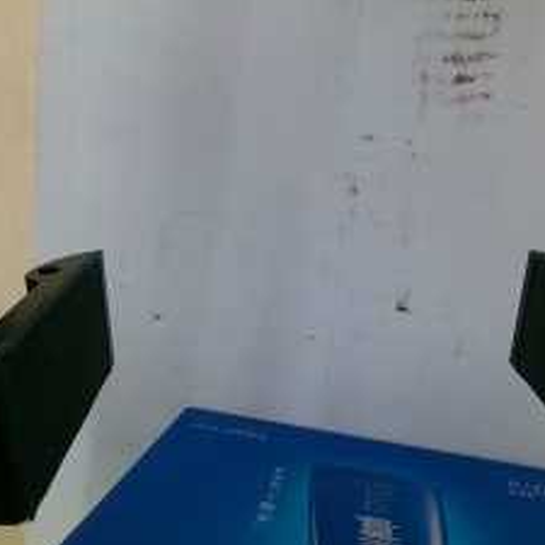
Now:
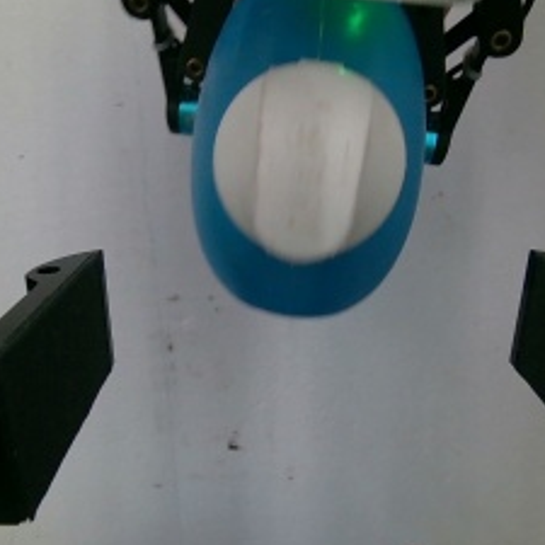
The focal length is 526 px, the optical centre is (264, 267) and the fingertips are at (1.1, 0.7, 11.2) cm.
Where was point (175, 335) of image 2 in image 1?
[362, 177]
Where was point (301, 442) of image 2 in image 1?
[479, 314]
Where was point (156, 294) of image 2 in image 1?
[350, 130]
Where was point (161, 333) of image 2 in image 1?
[346, 173]
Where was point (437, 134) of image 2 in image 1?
out of view
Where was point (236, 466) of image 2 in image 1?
[401, 329]
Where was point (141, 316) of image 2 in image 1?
[329, 152]
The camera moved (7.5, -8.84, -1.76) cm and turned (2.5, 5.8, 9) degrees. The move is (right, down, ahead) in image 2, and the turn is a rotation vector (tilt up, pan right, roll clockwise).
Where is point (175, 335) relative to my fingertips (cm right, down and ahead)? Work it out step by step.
Same point in image 1: (362, 177)
Lens distortion: small
Corrected for the turn = (362, 177) rotated by (-2.5, -5.8, -9) degrees = (294, 192)
Disparity in y = 192 − 335 = -143 px
Pixels from centre = 192 − 267 = -75 px
Depth = (focal length × move down − pixels from centre × move ahead) ÷ disparity = (526 × (-8.84) − (-75) × (-1.76)) ÷ (-143) = (-4649.84 − 132) ÷ (-143) = -4781.84 ÷ (-143) = 33.4 cm
Right of the camera = (x − centre x) × depth ÷ focal length = (175 − 264) × 33.4 ÷ 526 = -5.7 cm
Down from the camera = (y − centre y) × depth ÷ focal length = (335 − 267) × 33.4 ÷ 526 = 4.3 cm
Offset = (right, down, depth) − fingertips = (-5.7, 4.3, 33.4) − (1.1, 0.7, 11.2) = (-6.8, 3.6, 22.2) cm
Between the fingers? no
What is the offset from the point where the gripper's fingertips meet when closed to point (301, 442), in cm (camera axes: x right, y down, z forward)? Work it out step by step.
Same point in image 1: (479, 314)
Lens distortion: small
Corrected for the turn = (479, 314) rotated by (-2.5, -5.8, -9) degrees = (426, 306)
Disparity in y = 306 − 442 = -136 px
Pixels from centre = 306 − 267 = 39 px
Depth = (focal length × move down − pixels from centre × move ahead) ÷ disparity = (526 × (-8.84) − 39 × (-1.76)) ÷ (-136) = (-4649.84 − (-68.64)) ÷ (-136) = -4581.2 ÷ (-136) = 33.7 cm
Right of the camera = (x − centre x) × depth ÷ focal length = (301 − 264) × 33.7 ÷ 526 = 2.4 cm
Down from the camera = (y − centre y) × depth ÷ focal length = (442 − 267) × 33.7 ÷ 526 = 11.2 cm
Offset = (right, down, depth) − fingertips = (2.4, 11.2, 33.7) − (1.1, 0.7, 11.2) = (1.3, 10.5, 22.5) cm
Between the fingers? no
